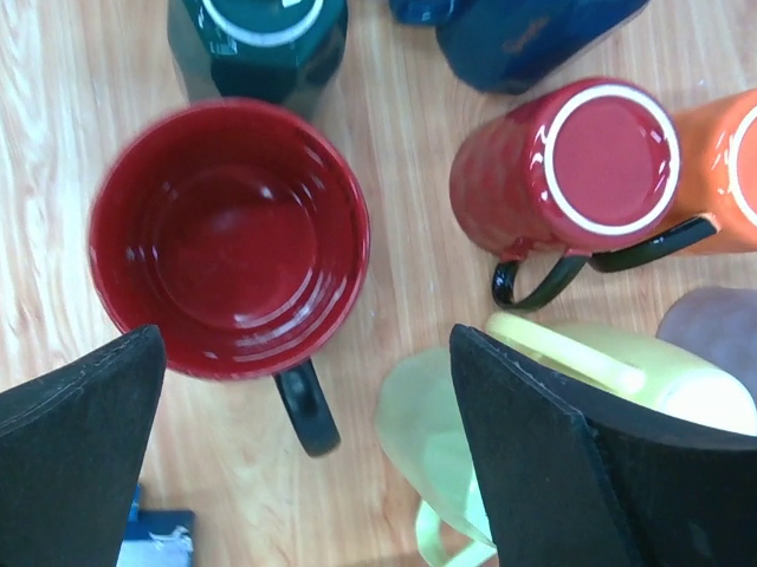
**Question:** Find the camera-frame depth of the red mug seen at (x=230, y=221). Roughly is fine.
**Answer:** Approximately 26 centimeters.

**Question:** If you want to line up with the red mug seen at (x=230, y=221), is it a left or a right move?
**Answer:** Left, I think.

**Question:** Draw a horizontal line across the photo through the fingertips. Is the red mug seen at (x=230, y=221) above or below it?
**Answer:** In the photo, the red mug seen at (x=230, y=221) is above the fingertips.

